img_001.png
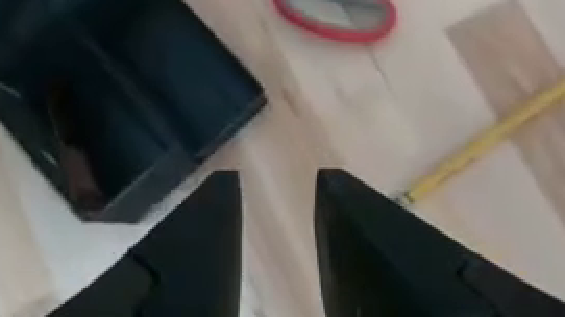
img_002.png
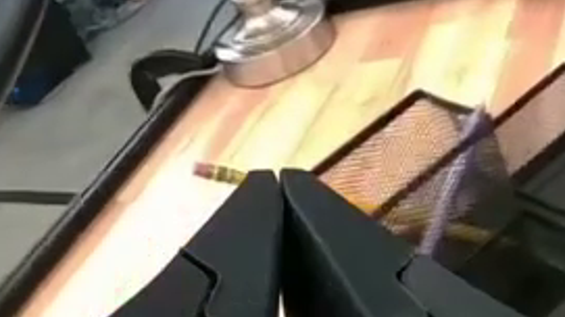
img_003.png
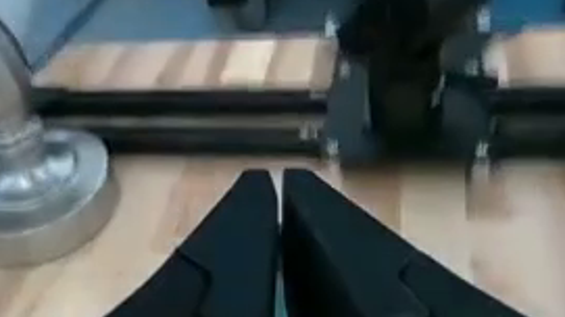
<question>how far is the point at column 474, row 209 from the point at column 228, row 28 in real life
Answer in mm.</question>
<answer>1963</answer>
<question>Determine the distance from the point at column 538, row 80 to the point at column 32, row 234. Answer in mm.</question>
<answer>423</answer>
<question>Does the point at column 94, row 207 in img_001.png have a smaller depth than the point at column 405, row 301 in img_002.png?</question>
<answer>No</answer>
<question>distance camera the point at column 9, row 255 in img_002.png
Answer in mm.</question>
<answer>2431</answer>
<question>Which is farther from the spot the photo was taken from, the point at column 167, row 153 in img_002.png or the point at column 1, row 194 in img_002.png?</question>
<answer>point at column 1, row 194 in img_002.png</answer>
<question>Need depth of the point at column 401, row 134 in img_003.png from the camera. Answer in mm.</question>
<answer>519</answer>
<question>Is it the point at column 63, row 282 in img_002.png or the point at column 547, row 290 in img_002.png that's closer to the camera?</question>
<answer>point at column 547, row 290 in img_002.png</answer>
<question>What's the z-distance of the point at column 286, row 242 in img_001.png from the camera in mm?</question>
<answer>381</answer>
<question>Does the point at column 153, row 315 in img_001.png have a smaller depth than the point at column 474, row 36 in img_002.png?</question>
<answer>Yes</answer>
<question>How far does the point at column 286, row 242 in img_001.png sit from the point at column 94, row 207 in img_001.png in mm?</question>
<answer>106</answer>
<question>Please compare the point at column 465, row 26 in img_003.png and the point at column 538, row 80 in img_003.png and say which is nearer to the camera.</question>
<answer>point at column 465, row 26 in img_003.png</answer>
